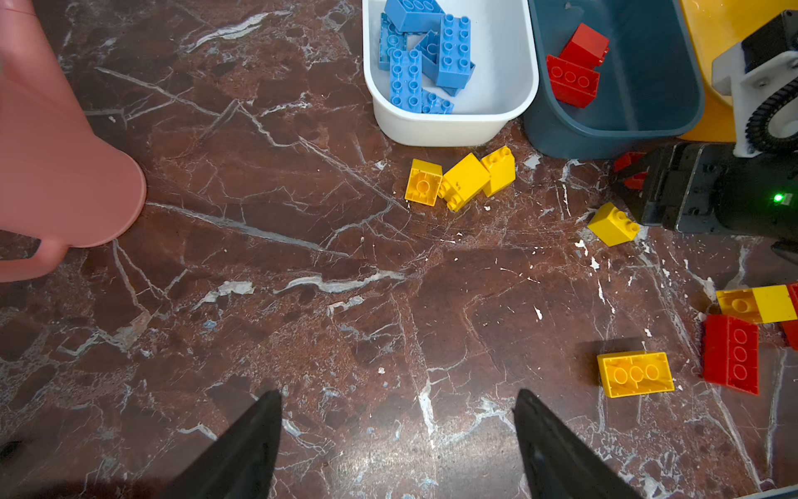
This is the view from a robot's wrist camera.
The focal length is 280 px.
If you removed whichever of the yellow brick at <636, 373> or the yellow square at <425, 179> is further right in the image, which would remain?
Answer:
the yellow square
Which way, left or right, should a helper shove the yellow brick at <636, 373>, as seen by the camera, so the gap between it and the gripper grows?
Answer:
right
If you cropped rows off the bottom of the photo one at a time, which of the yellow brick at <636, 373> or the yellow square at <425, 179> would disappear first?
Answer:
the yellow brick
